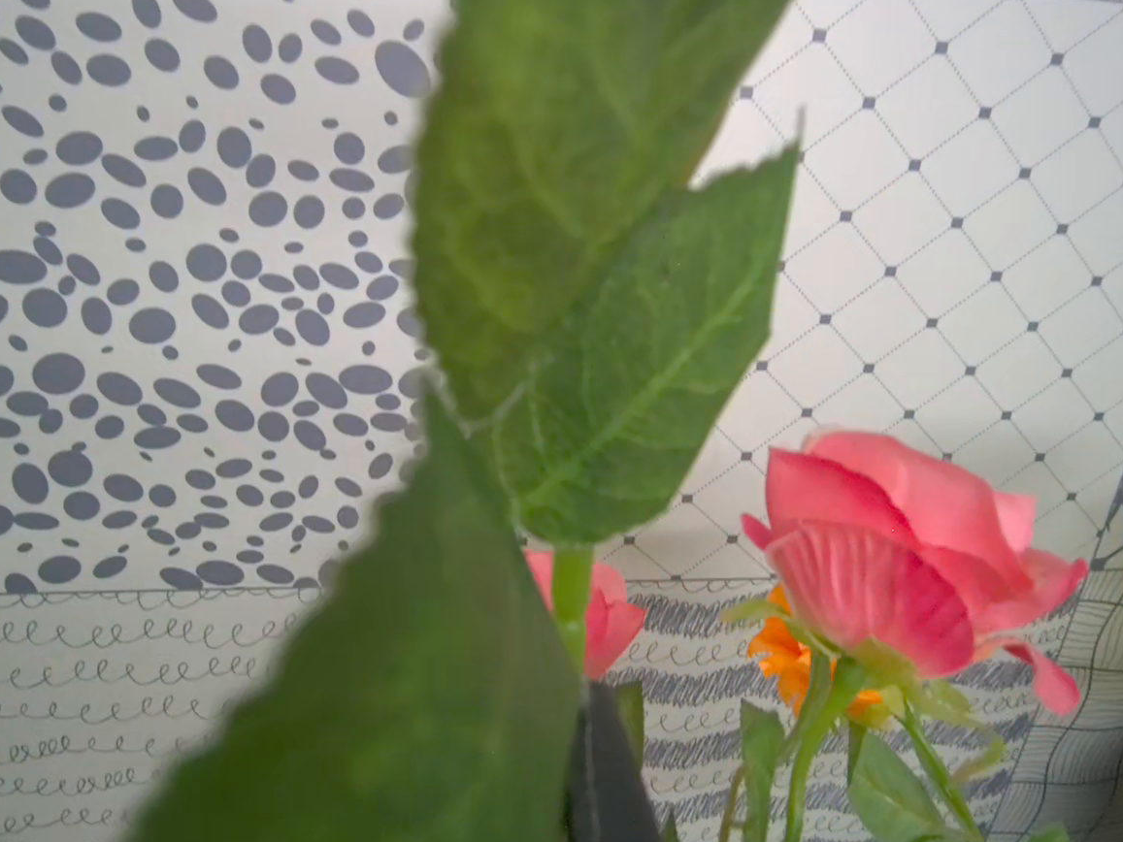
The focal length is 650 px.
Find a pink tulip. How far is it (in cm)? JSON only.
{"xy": [905, 558], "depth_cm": 14.8}
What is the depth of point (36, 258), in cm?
31.8
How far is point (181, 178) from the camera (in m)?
0.315
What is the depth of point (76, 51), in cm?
29.3
